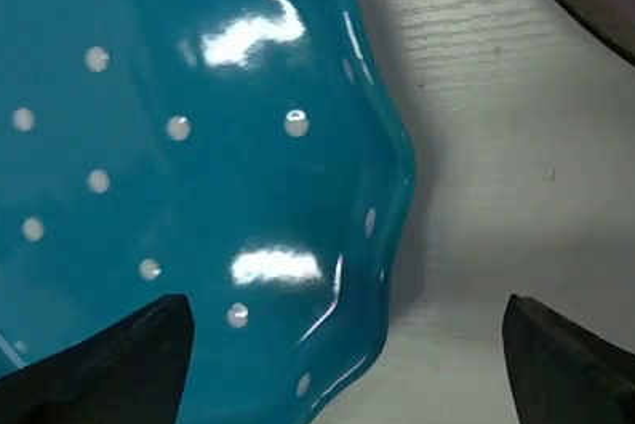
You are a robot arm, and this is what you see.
Please report the left/right offset of the blue plate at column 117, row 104 from the gripper.
=> From here, 71 millimeters left.
After a 100 millimeters push forward along its pointing axis, is the end effector still shy of the blue plate? Answer yes or no.
=> no
